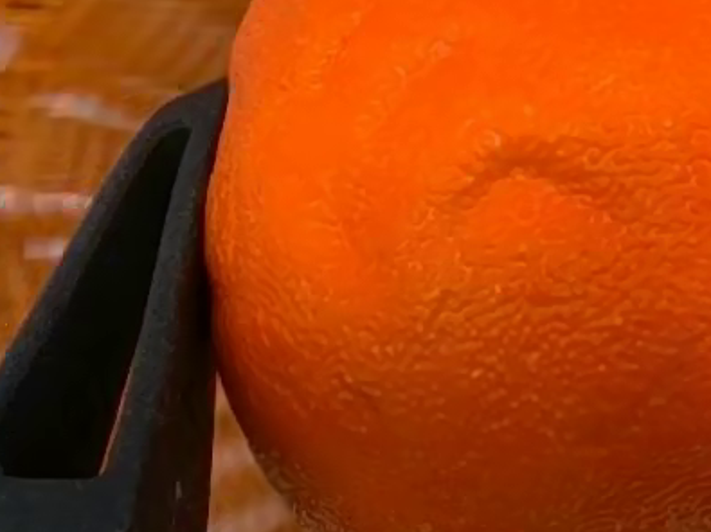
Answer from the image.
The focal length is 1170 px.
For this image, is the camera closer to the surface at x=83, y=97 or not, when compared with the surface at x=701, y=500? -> no
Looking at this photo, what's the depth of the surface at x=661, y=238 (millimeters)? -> about 76 mm
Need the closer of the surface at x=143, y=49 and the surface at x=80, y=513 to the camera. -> the surface at x=80, y=513
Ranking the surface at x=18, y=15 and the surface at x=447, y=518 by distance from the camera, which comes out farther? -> the surface at x=18, y=15
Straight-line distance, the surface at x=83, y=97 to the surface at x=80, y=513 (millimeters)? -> about 144 mm
